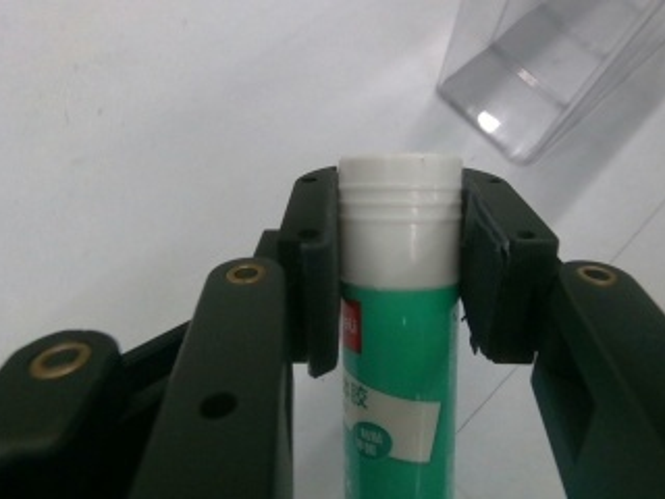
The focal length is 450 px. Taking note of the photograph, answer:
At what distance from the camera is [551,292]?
78mm

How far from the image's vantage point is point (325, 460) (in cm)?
16.0

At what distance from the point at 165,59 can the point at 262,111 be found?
5.6cm

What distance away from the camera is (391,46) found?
0.225m

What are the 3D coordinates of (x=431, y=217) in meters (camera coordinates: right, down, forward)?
(0.022, -0.007, 0.098)

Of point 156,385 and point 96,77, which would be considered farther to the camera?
point 96,77

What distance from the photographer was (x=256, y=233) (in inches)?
7.48

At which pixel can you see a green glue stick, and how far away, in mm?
[400,344], 101 mm

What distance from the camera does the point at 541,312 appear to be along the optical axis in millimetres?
81

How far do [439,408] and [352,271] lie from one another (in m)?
0.038

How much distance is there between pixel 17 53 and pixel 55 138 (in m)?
0.054

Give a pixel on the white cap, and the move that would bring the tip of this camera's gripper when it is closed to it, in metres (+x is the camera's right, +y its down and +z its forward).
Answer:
[400,213], offset (0.002, -0.003, -0.009)

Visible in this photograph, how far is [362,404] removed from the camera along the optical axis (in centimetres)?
10.6

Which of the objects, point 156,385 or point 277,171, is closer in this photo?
point 156,385

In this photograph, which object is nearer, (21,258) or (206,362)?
(206,362)

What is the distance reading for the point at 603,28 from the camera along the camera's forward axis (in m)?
0.227

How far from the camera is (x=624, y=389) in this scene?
0.176 feet

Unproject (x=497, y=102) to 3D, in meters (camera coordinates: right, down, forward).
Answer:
(0.080, -0.071, 0.212)

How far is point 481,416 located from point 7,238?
0.199 m
